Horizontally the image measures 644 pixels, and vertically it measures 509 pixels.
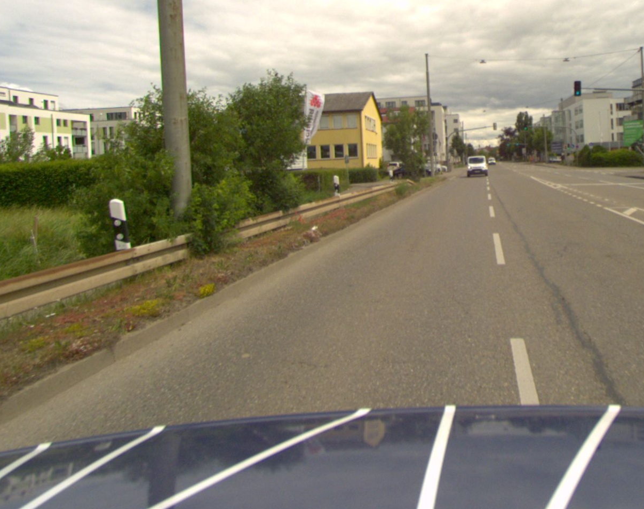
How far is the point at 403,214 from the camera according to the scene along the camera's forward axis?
49.6 feet

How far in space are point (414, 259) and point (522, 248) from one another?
2030 mm

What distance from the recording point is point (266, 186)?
9697mm

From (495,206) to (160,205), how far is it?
11.8 m

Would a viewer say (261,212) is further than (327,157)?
No

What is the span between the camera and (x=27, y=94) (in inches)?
3380

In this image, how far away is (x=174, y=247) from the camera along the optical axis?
6885mm

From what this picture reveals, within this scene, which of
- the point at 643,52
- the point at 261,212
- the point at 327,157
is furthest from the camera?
the point at 327,157

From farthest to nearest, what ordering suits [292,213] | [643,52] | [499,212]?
[643,52]
[499,212]
[292,213]

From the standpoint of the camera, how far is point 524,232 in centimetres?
1009

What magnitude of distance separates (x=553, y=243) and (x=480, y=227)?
8.89ft

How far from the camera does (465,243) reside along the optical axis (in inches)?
369

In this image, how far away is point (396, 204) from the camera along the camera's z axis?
1710 centimetres

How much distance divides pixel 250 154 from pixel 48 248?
7622 millimetres

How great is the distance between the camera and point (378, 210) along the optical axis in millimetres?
14939

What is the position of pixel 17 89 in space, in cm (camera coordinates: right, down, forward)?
(-4421, -2557, 8419)

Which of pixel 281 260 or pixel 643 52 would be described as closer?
pixel 281 260

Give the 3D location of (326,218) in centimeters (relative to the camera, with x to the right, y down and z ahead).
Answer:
(19, -91, 1278)

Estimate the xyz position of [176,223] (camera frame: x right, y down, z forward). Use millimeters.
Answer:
(-1812, -465, 7188)

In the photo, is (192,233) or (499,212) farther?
(499,212)

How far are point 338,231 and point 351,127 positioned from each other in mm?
45143

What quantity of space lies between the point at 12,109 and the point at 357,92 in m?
52.1

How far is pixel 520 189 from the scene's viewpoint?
2302cm
